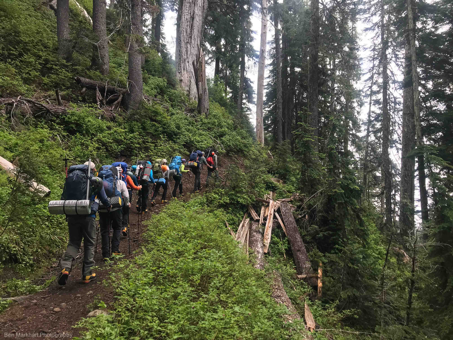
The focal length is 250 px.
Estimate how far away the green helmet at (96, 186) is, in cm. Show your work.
Opposite edges: (96, 176), (96, 193)
Physical size ≈ 34.0 cm
Size in the image = 193 - 176 = 17 px
Depth = focal length * physical size / size in the image = 250 * 34.0 / 17 = 500.0 cm
